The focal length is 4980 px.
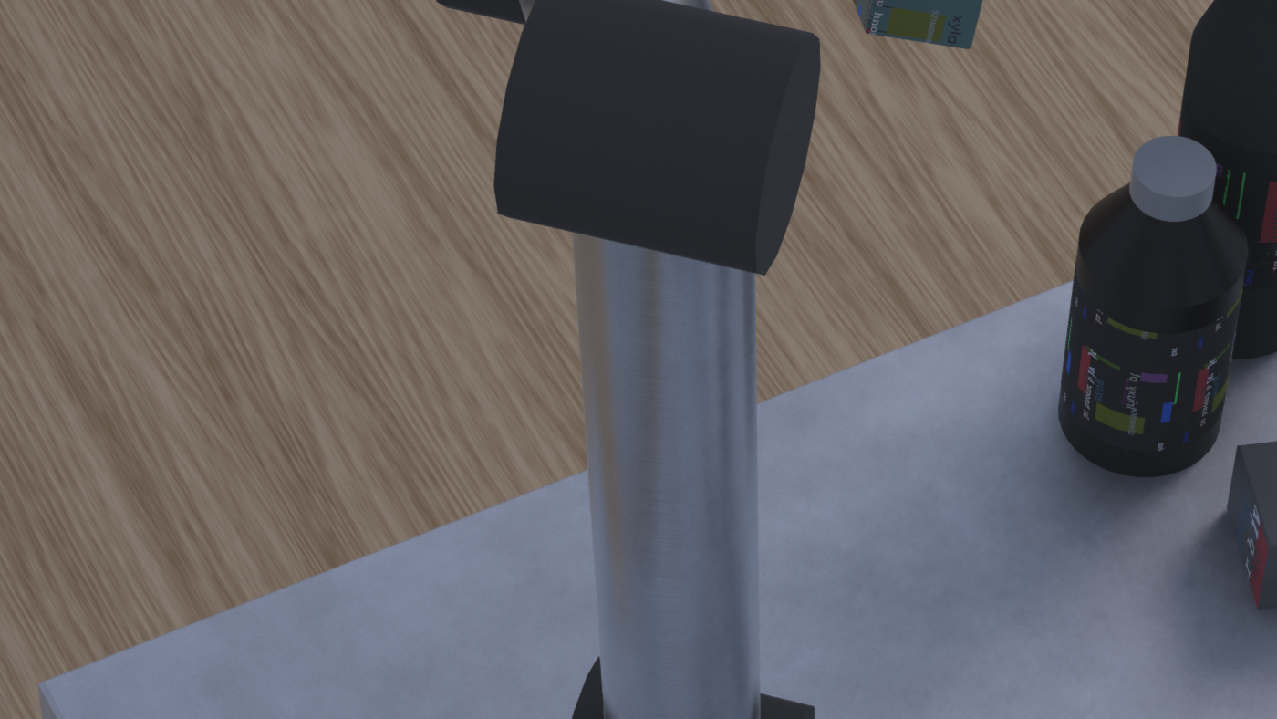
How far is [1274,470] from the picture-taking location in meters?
1.819

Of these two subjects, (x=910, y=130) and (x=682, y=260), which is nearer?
(x=682, y=260)

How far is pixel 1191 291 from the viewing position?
5.878 feet

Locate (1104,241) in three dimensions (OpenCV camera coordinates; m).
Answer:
(0.168, -0.043, 1.800)

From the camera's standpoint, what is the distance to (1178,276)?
178.9 centimetres

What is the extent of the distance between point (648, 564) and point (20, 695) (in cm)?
138.0

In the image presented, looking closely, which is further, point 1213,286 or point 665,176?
point 1213,286

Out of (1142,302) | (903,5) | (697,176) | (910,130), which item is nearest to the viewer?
(697,176)

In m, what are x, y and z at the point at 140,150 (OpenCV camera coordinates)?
(-0.307, -0.129, 3.075)

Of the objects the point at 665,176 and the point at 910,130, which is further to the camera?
the point at 910,130

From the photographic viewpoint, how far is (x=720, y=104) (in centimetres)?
129.1

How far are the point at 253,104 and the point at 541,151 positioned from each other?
1818 millimetres

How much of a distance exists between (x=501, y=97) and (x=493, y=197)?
0.279 feet

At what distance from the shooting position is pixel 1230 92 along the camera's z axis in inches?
70.94

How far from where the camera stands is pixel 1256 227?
184.7 cm

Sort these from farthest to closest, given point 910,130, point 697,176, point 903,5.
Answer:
1. point 910,130
2. point 903,5
3. point 697,176

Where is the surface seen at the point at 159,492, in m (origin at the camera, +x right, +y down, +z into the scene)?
(-0.279, 0.077, 2.898)

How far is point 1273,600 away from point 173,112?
1.399 meters

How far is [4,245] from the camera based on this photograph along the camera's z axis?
3.022 meters

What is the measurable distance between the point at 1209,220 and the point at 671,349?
465 mm

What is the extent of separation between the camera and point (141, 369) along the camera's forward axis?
2959 mm

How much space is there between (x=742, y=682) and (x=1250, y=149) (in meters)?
0.373

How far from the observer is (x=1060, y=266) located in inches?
119.04
